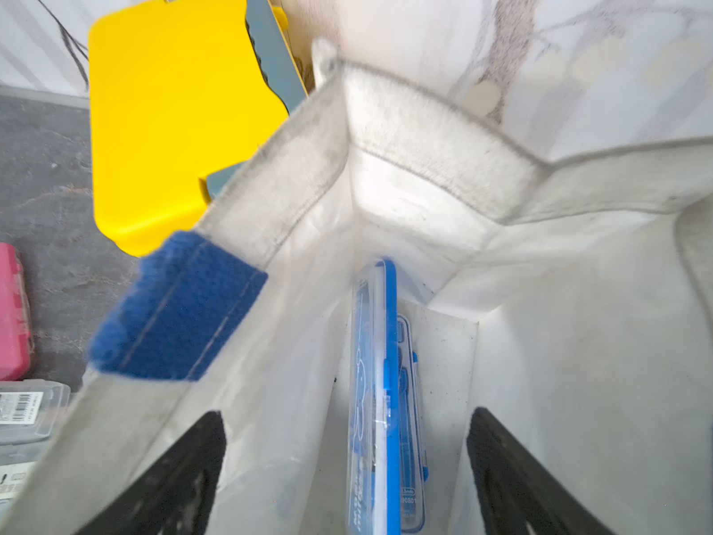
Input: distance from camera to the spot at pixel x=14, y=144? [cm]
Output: 42.9
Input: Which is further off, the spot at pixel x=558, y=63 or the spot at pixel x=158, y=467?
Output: spot at pixel x=558, y=63
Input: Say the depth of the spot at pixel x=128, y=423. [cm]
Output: 8.4
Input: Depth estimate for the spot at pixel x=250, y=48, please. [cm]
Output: 23.7
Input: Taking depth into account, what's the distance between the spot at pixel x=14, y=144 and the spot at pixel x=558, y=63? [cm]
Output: 71.9
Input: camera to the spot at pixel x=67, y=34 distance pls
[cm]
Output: 34.9
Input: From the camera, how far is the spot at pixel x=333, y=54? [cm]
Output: 9.3
